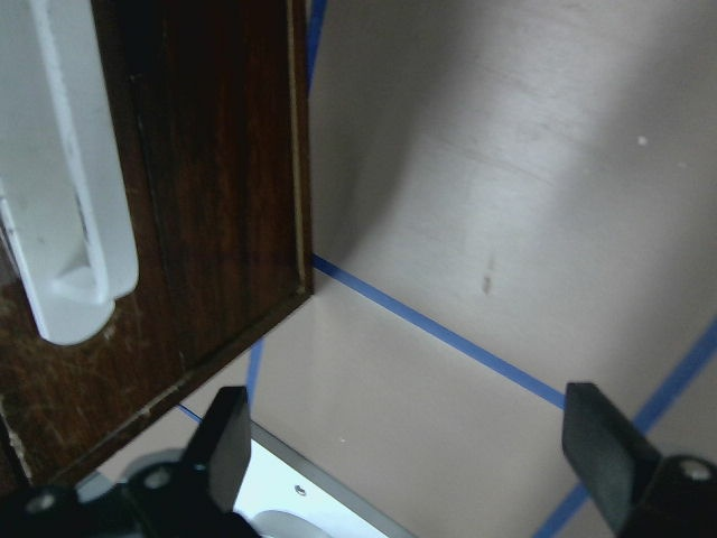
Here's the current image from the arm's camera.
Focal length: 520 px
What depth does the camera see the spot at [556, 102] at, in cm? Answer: 23.6 centimeters.
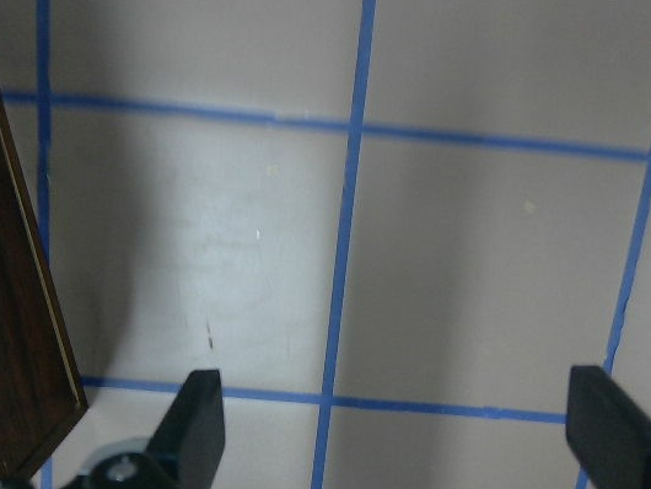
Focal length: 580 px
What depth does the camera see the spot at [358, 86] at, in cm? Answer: 43.6 centimeters.
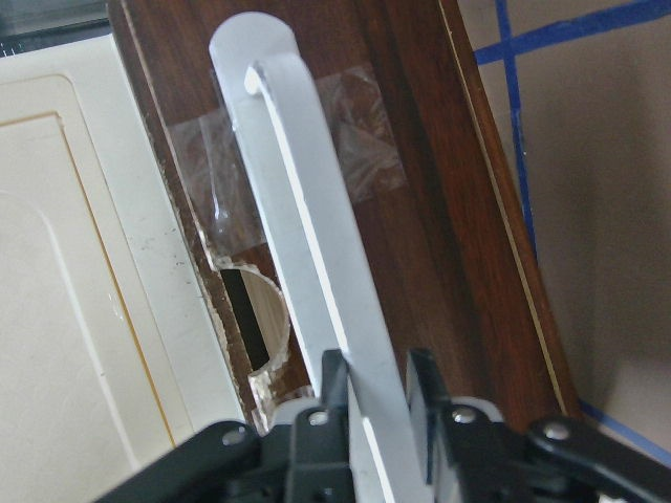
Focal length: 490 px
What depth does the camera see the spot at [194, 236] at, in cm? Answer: 26.7 centimeters.
